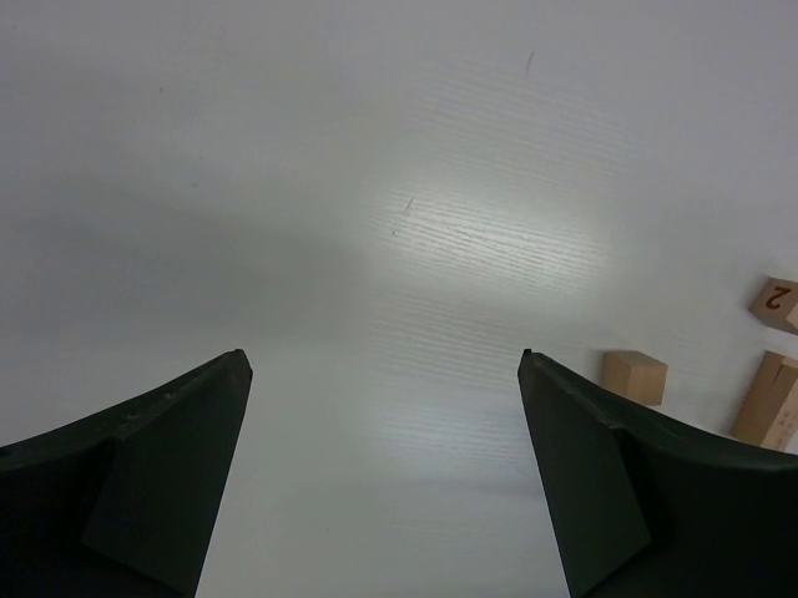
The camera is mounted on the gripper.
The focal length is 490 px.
Q1. If a person looks straight into the lens, is the numbered block at (774, 305) on their right side relative to the plain cube at (632, 374)?
A1. No.

Q2. If the plain cube at (632, 374) were turned to face away from the numbered block at (774, 305), which way would it face in the image, left or right?
A2. Left.

